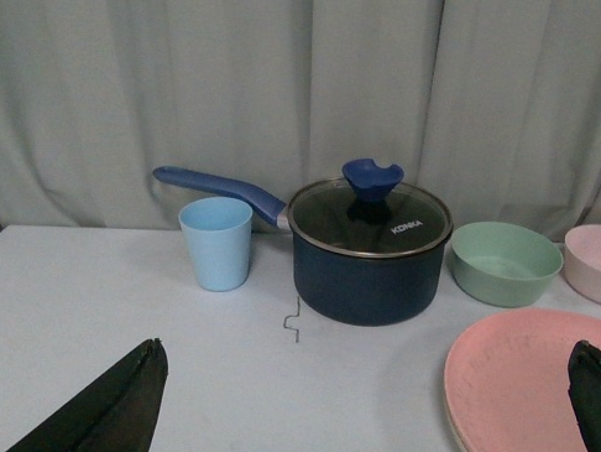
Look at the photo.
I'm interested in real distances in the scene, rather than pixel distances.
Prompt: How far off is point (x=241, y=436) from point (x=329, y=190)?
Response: about 27.8 cm

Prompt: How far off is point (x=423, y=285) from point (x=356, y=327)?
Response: about 7.9 cm

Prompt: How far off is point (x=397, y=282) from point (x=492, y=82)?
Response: about 23.3 cm

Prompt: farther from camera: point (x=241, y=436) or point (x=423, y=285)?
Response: point (x=423, y=285)

